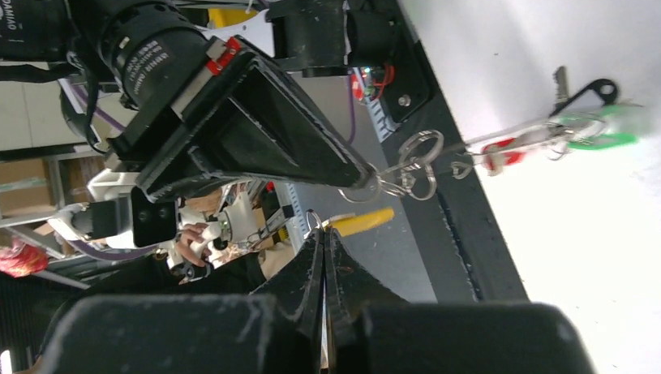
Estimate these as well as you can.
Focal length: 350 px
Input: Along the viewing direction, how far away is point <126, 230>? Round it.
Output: around 22cm
